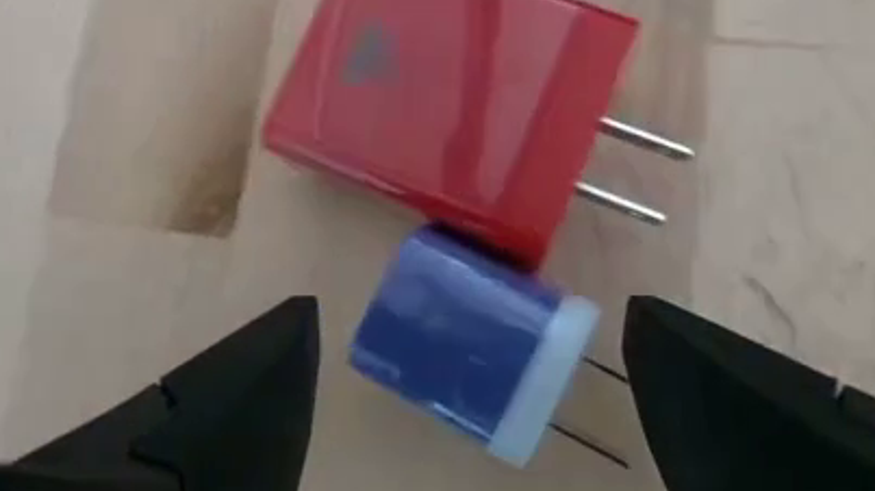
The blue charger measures 3.3 centimetres across.
